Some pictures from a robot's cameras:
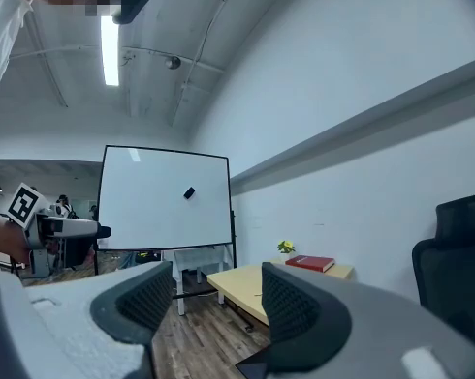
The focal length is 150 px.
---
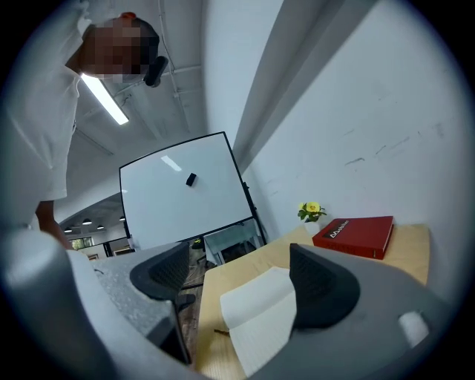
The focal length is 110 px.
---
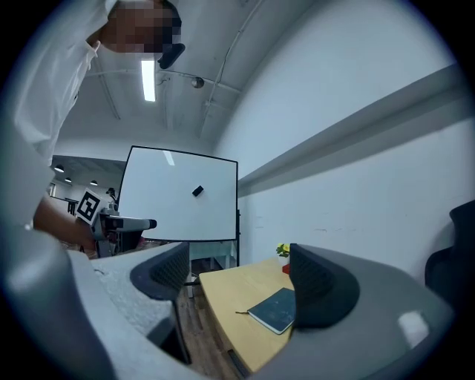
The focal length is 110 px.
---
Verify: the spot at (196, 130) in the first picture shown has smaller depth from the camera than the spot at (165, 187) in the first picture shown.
no
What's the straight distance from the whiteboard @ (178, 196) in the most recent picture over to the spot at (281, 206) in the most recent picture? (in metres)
In the real scene, the whiteboard @ (178, 196) in the most recent picture and the spot at (281, 206) in the most recent picture are separated by 0.91 m, point to point.
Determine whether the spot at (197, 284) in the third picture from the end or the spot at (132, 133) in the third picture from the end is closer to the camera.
For the spot at (197, 284) in the third picture from the end versus the spot at (132, 133) in the third picture from the end, closer to the camera is the spot at (197, 284) in the third picture from the end.
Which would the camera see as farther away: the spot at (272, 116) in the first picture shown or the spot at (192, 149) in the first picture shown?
Checking the spot at (272, 116) in the first picture shown against the spot at (192, 149) in the first picture shown, the farther from the camera turns out to be the spot at (192, 149) in the first picture shown.
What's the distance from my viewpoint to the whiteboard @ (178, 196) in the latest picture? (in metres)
The estimated depth of the whiteboard @ (178, 196) in the latest picture from the camera is 0.98 m.
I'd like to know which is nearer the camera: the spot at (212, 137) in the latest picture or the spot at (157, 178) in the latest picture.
When the spot at (212, 137) in the latest picture and the spot at (157, 178) in the latest picture are compared by distance to the camera, the closer is the spot at (157, 178) in the latest picture.
